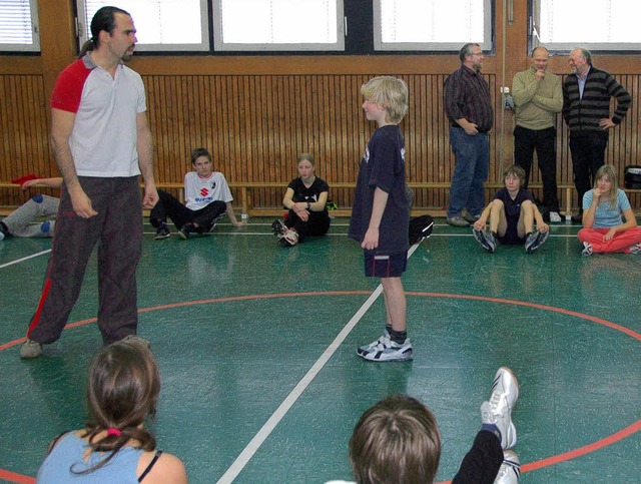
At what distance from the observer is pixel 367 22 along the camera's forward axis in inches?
428

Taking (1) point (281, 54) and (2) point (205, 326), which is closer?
(2) point (205, 326)

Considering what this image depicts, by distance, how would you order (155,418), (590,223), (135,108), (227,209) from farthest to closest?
(227,209) > (590,223) > (135,108) > (155,418)

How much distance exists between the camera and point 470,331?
5406mm

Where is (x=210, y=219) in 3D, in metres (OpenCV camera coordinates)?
(-1.19, -0.24, 9.59)

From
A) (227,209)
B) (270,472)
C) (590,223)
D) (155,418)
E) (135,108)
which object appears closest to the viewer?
(270,472)

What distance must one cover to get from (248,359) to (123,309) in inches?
29.3

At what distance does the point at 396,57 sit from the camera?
10.9m

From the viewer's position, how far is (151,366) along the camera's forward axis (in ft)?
7.45

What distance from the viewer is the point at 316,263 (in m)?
7.86

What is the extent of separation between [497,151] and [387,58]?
70.3 inches

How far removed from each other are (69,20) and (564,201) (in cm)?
665

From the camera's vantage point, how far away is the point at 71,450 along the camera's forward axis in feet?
6.98

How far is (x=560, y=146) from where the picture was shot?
10836 millimetres

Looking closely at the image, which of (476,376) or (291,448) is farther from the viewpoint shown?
(476,376)

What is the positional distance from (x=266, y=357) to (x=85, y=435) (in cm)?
284

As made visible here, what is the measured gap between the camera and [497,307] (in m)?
6.02

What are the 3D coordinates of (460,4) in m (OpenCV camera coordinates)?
(1.71, -2.90, 10.80)

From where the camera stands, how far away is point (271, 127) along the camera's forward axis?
37.1 feet

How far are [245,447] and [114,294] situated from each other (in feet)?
5.01

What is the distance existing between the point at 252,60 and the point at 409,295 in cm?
561

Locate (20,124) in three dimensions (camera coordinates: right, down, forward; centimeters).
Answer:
(-393, -153, 1159)

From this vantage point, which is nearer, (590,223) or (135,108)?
(135,108)
